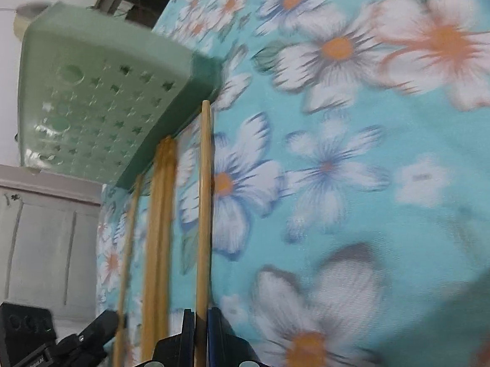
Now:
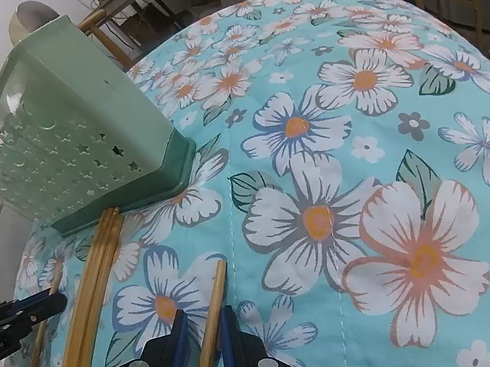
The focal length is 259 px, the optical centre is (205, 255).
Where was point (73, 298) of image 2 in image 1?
[142, 231]
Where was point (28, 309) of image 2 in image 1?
moved
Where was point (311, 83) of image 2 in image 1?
out of view
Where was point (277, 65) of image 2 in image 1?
out of view
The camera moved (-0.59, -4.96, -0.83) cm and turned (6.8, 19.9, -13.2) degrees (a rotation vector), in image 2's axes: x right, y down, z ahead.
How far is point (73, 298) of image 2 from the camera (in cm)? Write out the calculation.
Same point in image 1: (142, 231)
Lens distortion: too large to triangulate
Estimated depth: about 19.0 cm
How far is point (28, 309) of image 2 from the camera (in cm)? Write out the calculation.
Same point in image 1: it moved, so can't triangulate
Estimated depth: about 17.3 cm
